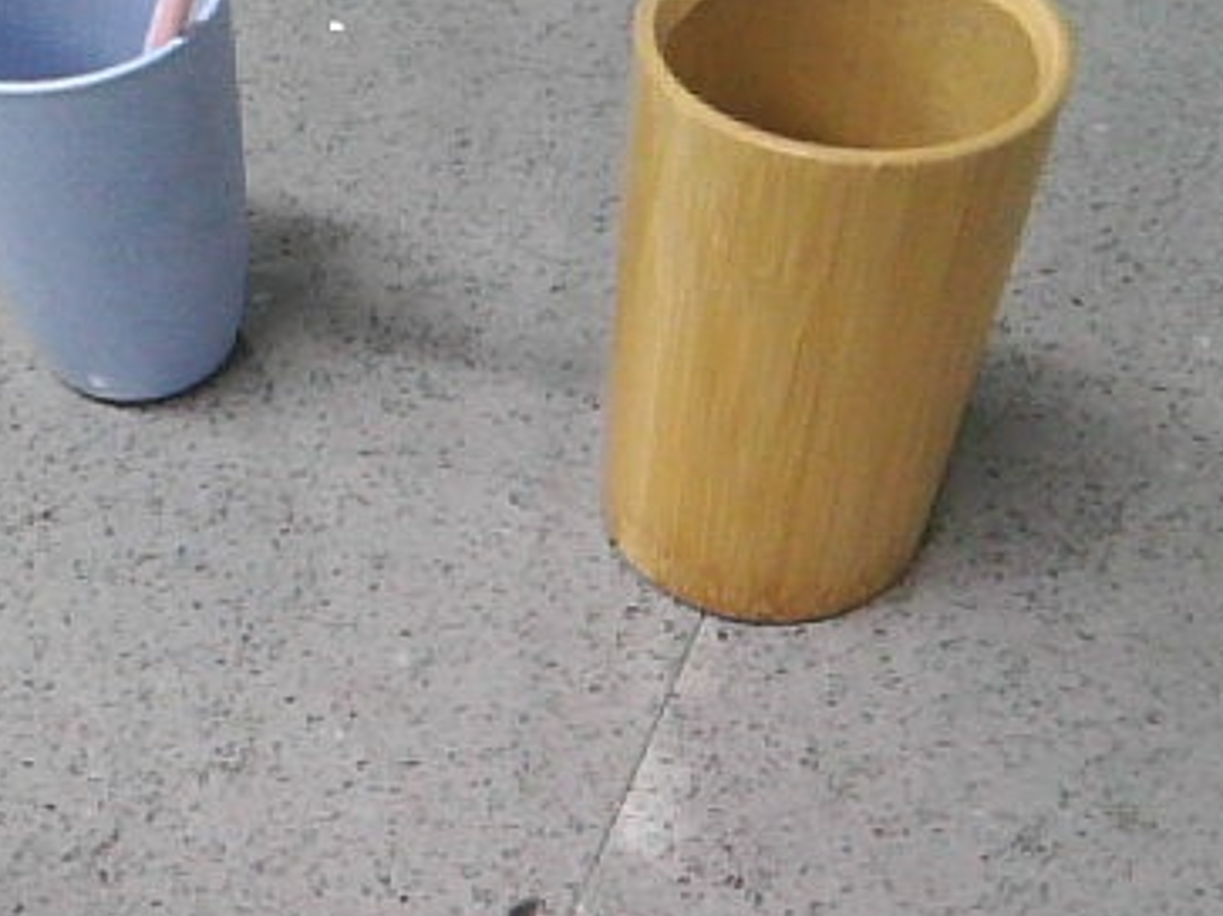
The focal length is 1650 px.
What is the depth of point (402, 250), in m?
0.48
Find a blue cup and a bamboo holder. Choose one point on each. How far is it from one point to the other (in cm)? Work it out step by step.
Blue cup: pixel (85, 153), depth ~ 37.0 cm
Bamboo holder: pixel (850, 85), depth ~ 35.6 cm
Difference across the image ~ 16.7 cm
Depth difference = 37.0 - 35.6 = 1.4 cm
Total distance = sqrt(difference across the image**2 + depth difference**2) = sqrt(16.7**2 + 1.4**2) = 16.8 cm
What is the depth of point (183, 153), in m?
0.38
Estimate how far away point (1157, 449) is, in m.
0.43
